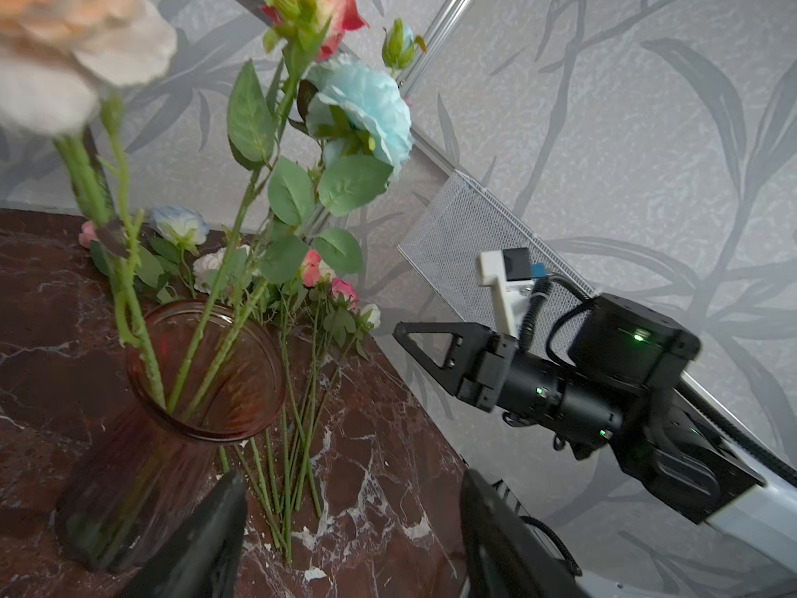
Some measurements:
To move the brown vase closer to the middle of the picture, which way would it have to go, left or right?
Right.
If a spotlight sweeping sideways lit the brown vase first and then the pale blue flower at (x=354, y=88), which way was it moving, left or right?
Right.
